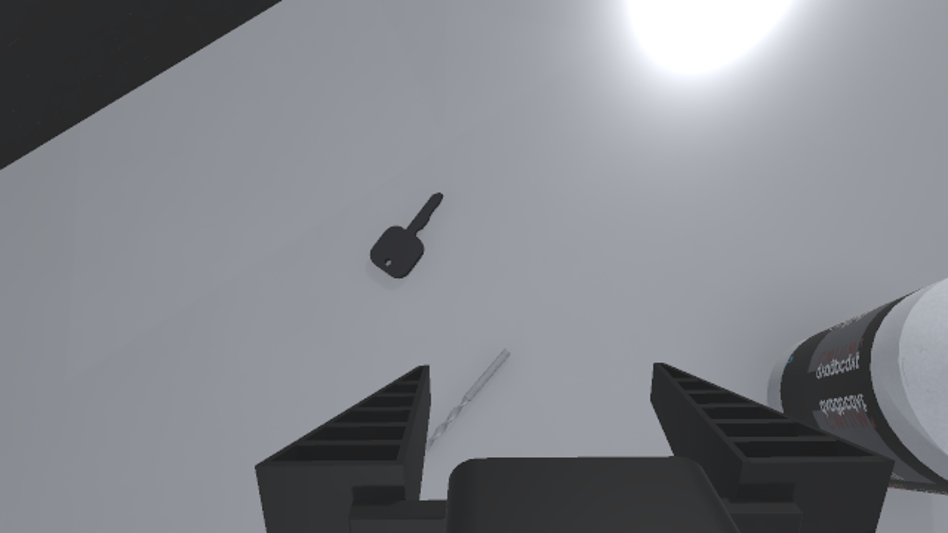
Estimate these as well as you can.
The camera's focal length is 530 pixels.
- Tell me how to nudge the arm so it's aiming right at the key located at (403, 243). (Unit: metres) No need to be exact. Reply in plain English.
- You'd go 0.06 m left and 0.02 m up.
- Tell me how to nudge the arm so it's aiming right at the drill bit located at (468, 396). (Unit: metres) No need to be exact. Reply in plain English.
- You'd go 0.03 m left and 0.04 m down.
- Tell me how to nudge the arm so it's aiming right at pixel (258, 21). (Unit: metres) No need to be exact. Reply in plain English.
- You'd go 0.17 m left and 0.14 m up.
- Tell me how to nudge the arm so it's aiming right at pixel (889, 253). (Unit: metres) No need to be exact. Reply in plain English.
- You'd go 0.16 m right and 0.03 m up.
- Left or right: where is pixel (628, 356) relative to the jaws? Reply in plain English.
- From what I can see, right.
